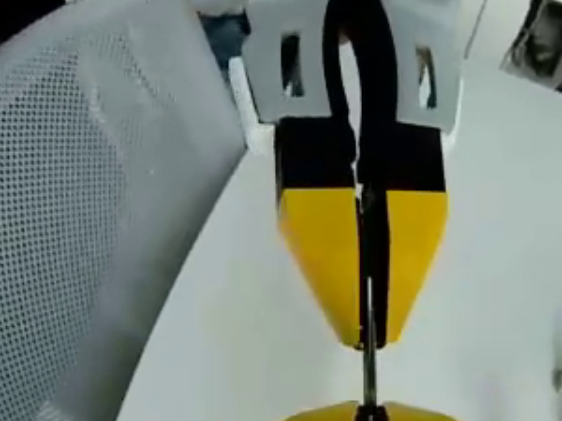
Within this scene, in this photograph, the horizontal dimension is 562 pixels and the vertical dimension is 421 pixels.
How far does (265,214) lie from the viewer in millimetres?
291

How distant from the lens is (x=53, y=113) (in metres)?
0.218

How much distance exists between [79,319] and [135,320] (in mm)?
58

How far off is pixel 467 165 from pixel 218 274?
0.238 meters

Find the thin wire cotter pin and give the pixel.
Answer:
(368, 375)

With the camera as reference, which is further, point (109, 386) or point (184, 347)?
point (109, 386)

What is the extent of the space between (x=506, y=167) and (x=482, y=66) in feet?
0.700

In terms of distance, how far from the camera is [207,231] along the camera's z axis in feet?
0.921

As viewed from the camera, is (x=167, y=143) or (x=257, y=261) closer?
(x=257, y=261)

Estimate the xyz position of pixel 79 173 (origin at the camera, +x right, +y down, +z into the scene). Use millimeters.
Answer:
(-137, -26, 244)

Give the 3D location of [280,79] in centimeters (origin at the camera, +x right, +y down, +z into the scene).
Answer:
(-0.1, -4.0, 11.7)

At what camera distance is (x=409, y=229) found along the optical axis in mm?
112

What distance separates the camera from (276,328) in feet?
0.768

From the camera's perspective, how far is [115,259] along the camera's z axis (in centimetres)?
27.8

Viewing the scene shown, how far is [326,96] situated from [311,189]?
0.030 m

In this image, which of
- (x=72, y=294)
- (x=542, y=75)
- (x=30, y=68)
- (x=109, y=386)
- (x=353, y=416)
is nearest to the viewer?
(x=353, y=416)

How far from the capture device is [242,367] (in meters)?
0.218

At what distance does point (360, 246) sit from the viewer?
0.111 metres
